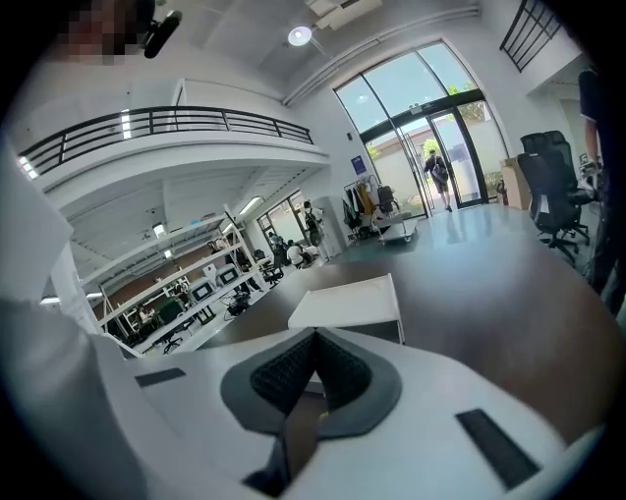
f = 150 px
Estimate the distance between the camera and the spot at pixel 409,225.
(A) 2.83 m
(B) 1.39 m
A
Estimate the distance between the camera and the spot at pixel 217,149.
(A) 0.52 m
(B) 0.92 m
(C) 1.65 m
C
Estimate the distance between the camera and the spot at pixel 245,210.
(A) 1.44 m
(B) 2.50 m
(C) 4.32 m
C
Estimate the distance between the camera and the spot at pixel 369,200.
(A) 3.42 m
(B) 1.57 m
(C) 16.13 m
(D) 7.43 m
A
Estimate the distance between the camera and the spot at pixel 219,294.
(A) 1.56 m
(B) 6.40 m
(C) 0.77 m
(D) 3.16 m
A
